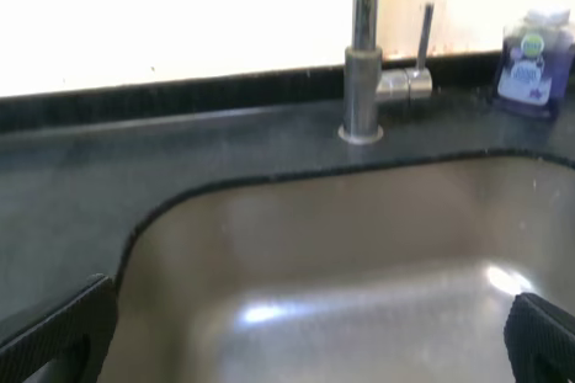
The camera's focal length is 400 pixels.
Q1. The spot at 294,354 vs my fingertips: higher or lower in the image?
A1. lower

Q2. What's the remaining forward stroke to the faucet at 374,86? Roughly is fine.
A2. 33 cm

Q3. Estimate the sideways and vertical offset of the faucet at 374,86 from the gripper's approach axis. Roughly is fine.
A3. right by 6 cm / down by 5 cm

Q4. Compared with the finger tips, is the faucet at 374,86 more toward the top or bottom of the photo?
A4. top

